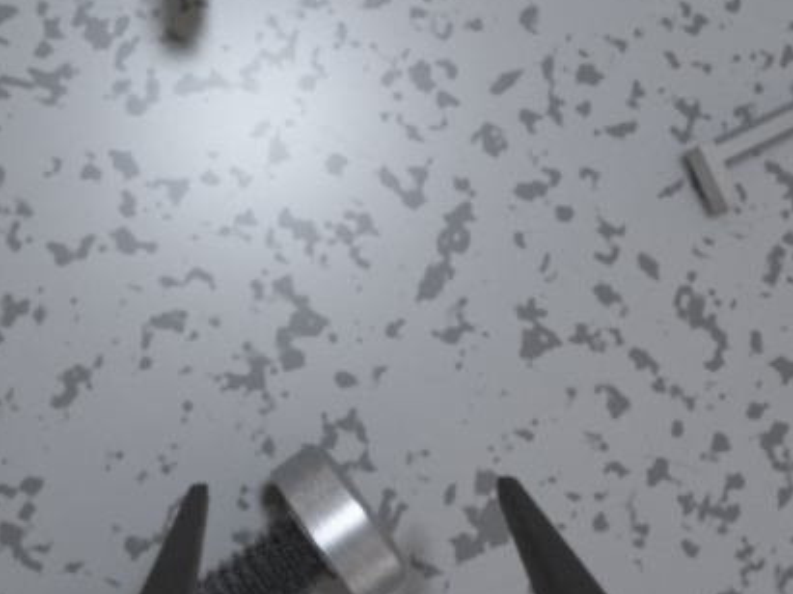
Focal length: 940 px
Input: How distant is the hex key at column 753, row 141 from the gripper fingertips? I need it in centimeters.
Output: Approximately 15.1cm
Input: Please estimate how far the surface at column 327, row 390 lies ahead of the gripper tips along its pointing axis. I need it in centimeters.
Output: Approximately 6.4cm
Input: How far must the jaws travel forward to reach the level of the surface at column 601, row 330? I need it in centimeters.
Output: Approximately 7.6cm
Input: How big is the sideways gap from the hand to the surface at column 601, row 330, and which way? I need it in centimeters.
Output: 7.0cm to the right
